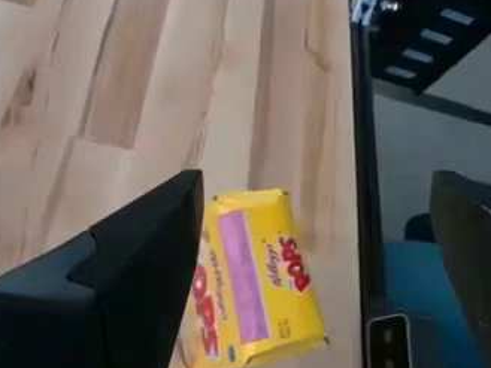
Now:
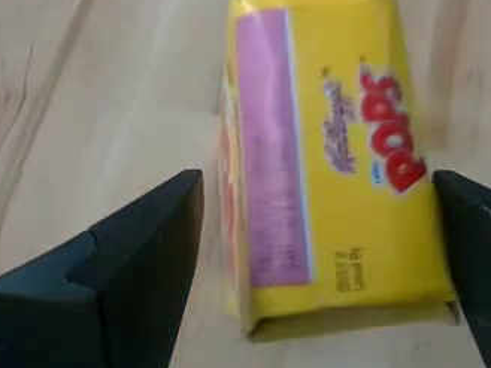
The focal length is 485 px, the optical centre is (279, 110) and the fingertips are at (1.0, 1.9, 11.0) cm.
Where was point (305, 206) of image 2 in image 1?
[263, 303]
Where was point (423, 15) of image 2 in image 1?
[293, 161]
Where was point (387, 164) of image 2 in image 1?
[294, 280]
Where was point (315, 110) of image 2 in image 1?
[262, 259]
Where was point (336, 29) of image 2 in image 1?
[266, 218]
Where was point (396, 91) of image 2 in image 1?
[294, 245]
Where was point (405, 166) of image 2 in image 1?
[301, 280]
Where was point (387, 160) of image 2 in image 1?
[294, 278]
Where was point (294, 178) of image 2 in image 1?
[256, 291]
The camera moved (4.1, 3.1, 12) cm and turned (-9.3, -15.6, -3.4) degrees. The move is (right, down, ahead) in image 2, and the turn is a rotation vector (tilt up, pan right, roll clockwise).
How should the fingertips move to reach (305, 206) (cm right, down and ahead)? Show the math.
Same point in image 1: (263, 303)
Lens distortion: small
Without the rotation = (263, 303) rotated by (9.3, 15.6, 3.4) degrees = (386, 223)
Shift in x = 386 - 305 = 81 px
Pixels from centre = 386 - 279 = 107 px
Depth = (focal length * move right - pixels from centre * move ahead) / shift = (485 * 4.1 - 107 * 12) / 81 = (1988.5 - 1284) / 81 = 704.5 / 81 = 8.7 cm
Right of the camera = (x - centre x) * depth / focal length = (305 - 279) * 8.7 / 485 = 0.5 cm
Down from the camera = (y - centre y) * depth / focal length = (206 - 110) * 8.7 / 485 = 1.7 cm
From the fingertips = (right, down, depth) - fingertips = (0.5, 1.7, 8.7) - (1.0, 1.9, 11.0) = (-0.5, -0.2, -2.3) cm
If I closed now, would that point be between the fingertips? yes
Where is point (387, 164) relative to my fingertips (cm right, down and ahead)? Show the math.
Same point in image 1: (294, 280)
Lens distortion: small
Without the rotation = (294, 280) rotated by (9.3, 15.6, 3.4) degrees = (419, 205)
Shift in y = 205 - 164 = 41 px
Pixels from centre = 205 - 110 = 95 px
Depth = (focal length * move down - pixels from centre * move ahead) / shift = (485 * 3.1 - 95 * 12) / 41 = (1503.5 - 1140) / 41 = 363.5 / 41 = 8.9 cm
Right of the camera = (x - centre x) * depth / focal length = (387 - 279) * 8.9 / 485 = 2.0 cm
Down from the camera = (y - centre y) * depth / focal length = (164 - 110) * 8.9 / 485 = 1.0 cm
From the fingertips = (right, down, depth) - fingertips = (2.0, 1.0, 8.9) - (1.0, 1.9, 11.0) = (1.0, -0.9, -2.1) cm
If I closed now, would that point be between the fingertips? maybe
